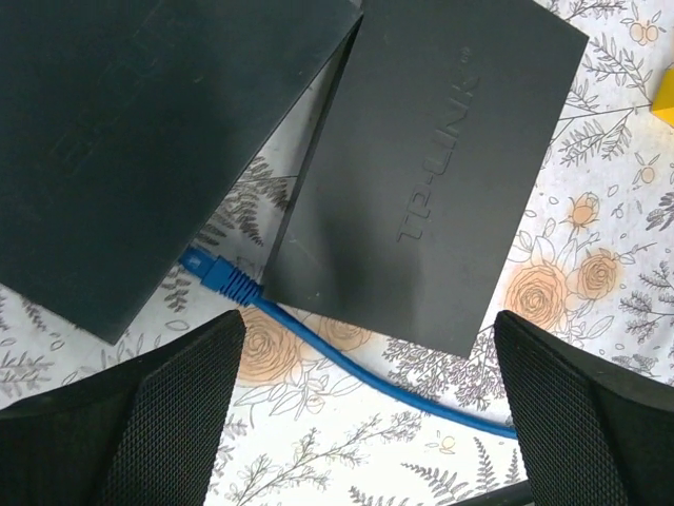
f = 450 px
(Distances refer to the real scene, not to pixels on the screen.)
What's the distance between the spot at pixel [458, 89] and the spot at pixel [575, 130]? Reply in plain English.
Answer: Estimated: 8.6 cm.
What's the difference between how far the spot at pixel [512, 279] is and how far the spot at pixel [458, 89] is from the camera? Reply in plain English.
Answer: Depth difference is 4.6 cm.
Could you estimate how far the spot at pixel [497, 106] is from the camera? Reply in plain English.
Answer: Looks like 19.1 cm.
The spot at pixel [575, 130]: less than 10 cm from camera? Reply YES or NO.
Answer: NO
